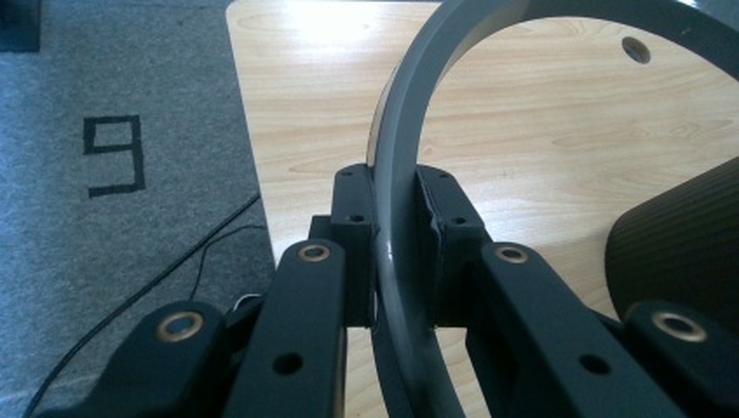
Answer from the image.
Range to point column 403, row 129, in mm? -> 98 mm.
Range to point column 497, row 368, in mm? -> 71 mm.
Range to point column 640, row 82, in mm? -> 511 mm.
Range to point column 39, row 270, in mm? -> 787 mm.
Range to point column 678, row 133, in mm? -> 490 mm.
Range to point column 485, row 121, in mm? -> 409 mm.
